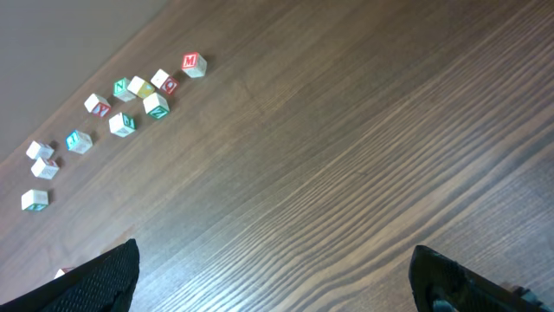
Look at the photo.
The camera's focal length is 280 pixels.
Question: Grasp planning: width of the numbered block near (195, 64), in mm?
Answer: About 41 mm.

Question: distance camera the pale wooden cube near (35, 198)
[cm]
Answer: I'd say 52.9 cm.

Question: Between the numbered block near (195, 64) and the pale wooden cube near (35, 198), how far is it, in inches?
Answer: Looks like 15.7 in.

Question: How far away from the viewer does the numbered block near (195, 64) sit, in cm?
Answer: I'd estimate 48.2 cm.

